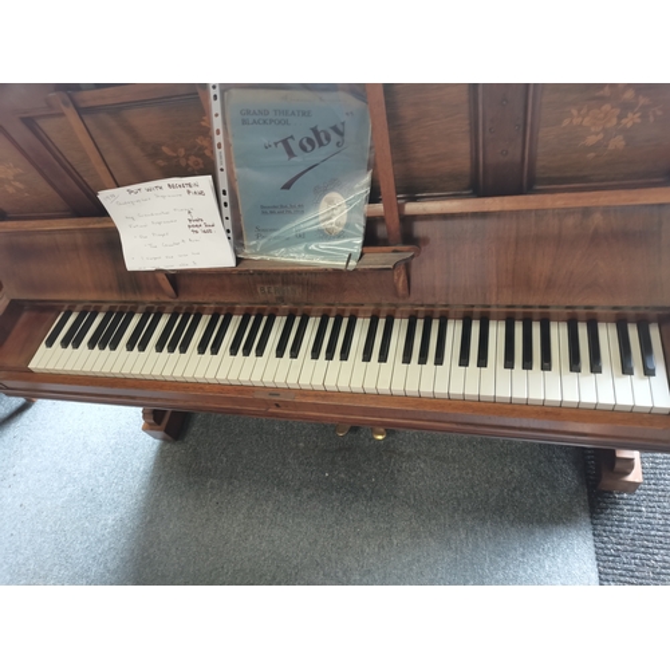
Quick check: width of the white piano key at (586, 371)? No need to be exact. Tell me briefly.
Approximately 3cm.

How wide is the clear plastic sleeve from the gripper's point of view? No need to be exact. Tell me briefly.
Best guess: 25cm.

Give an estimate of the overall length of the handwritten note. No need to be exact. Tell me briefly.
Approximately 21cm.

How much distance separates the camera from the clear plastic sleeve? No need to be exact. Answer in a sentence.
The camera is 86cm from the clear plastic sleeve.

